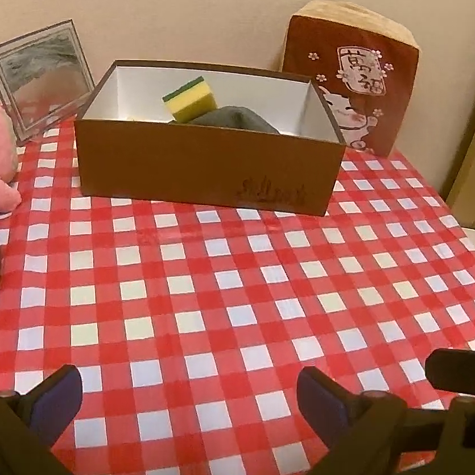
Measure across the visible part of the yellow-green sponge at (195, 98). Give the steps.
True size ~ 7.1 cm
Edges: (168, 111), (212, 91)
Size in pixels = sqrt((212 - 168)**2 + (111 - 91)**2) = 48 px
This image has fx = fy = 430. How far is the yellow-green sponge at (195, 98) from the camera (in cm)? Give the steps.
Distance from the camera = focal length * true size / size in pixels = 430 * 7.1 / 48 = 63.6 cm
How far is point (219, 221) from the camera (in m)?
0.550
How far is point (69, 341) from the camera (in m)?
0.406
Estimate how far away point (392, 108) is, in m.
0.629
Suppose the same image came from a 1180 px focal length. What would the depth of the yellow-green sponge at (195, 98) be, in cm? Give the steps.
Distance from the camera = focal length * true size / size in pixels = 1180 * 7.1 / 48 = 174.5 cm
